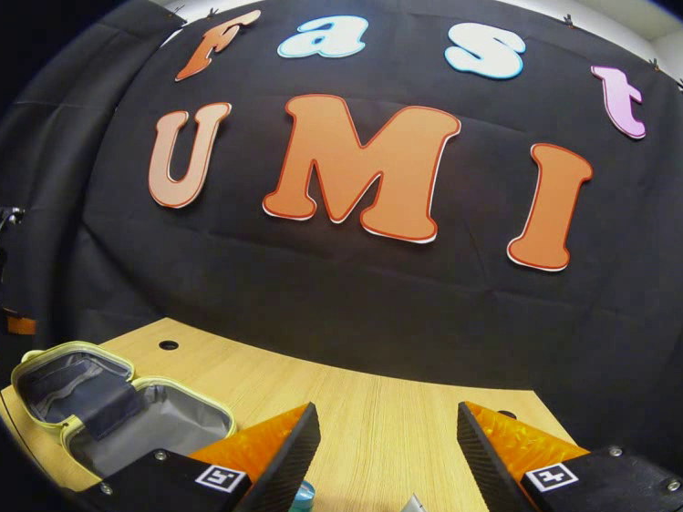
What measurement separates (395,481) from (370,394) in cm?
24.8

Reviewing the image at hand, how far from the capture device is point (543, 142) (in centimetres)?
44.9

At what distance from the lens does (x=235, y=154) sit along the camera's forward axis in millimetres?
586

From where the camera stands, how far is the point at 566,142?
1.426ft

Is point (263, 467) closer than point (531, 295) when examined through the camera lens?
Yes

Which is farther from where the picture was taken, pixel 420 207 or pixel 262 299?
pixel 262 299

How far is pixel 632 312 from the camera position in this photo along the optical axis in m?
0.43

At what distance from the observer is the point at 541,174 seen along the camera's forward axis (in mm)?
458

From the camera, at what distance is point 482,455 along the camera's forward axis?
8.0 centimetres

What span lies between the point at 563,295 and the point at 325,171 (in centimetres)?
56.9

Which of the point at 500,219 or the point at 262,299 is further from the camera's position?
the point at 262,299

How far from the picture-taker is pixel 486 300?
0.53 m

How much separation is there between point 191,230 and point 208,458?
66.0 centimetres

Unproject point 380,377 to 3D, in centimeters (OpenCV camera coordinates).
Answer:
(8.4, 31.8, 61.9)

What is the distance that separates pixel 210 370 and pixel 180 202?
0.44 m

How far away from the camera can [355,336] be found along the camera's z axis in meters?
0.61

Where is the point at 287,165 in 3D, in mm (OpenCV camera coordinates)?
(-113, -207, 561)

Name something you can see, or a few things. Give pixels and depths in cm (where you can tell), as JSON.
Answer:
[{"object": "wooden table", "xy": [382, 434], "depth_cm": 42.2}, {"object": "small blue bottle", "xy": [300, 502]}]
